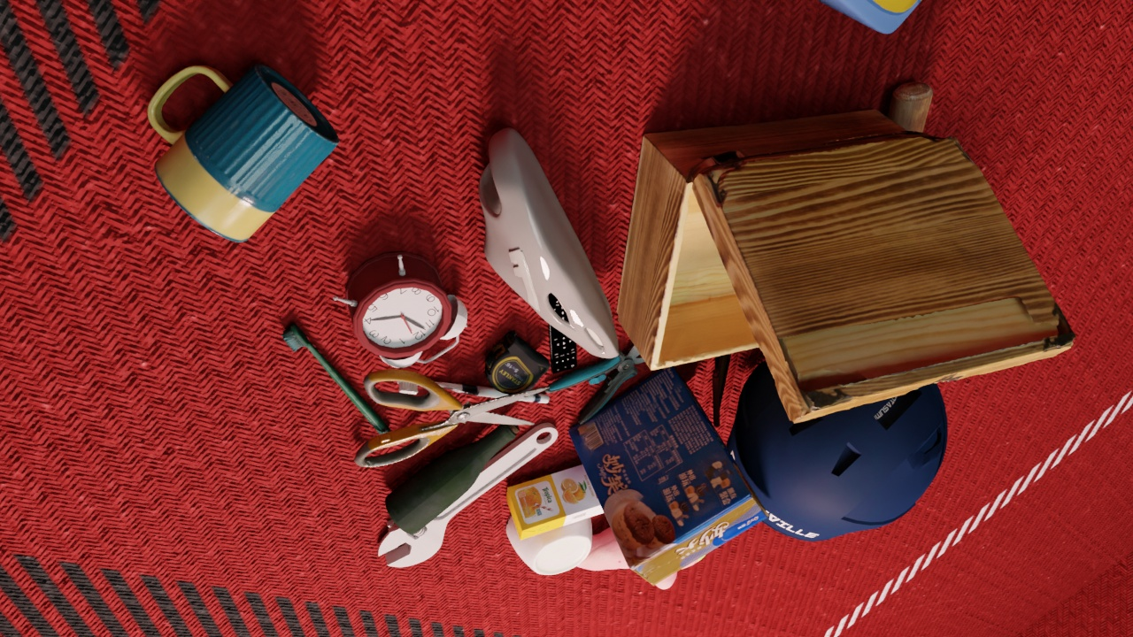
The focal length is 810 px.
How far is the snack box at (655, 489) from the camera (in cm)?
94.3
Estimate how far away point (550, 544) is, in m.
1.044
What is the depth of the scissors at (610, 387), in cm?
95.5
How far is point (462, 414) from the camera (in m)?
0.838
